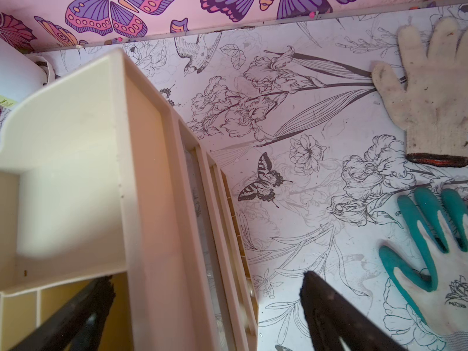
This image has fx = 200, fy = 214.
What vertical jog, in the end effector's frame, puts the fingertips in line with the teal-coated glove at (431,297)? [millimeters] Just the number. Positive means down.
149

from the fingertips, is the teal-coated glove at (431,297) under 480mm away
Yes

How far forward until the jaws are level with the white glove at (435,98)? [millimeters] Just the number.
243

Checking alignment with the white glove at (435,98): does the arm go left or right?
right

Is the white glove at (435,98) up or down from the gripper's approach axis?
up

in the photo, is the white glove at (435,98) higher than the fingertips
Yes

